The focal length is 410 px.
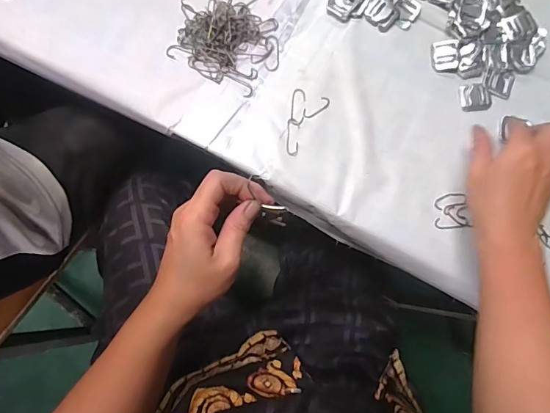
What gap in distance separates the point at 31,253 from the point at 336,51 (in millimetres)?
443

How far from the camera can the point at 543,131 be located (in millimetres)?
380

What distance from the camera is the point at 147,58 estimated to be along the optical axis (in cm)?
47.1

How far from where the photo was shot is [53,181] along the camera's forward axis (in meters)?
0.530

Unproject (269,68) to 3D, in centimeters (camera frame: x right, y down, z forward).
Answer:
(-0.6, -15.9, 47.4)

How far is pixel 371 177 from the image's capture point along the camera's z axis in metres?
0.452

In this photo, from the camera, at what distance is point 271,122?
0.460 meters

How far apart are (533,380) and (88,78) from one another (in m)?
0.523

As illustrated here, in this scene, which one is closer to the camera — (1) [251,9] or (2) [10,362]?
(1) [251,9]

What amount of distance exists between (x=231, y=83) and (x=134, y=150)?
19.8 centimetres

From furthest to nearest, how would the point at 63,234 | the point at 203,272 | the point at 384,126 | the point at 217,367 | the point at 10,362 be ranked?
the point at 10,362
the point at 63,234
the point at 384,126
the point at 217,367
the point at 203,272

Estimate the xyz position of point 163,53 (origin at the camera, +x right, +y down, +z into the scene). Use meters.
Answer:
(-0.128, -0.176, 0.473)

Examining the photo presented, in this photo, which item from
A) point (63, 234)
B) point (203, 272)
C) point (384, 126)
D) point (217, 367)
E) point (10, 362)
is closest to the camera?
point (203, 272)

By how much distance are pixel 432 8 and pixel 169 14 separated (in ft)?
1.019

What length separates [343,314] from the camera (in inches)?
20.32

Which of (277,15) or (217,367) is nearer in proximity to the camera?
(217,367)

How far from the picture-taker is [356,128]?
461 millimetres

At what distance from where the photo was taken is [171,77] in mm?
470

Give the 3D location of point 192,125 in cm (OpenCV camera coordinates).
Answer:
(-9.3, -9.1, 46.1)

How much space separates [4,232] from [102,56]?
0.753 feet

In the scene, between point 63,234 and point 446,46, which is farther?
point 63,234

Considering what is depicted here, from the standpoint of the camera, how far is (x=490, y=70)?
47.1cm

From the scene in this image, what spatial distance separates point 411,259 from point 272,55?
0.278 meters
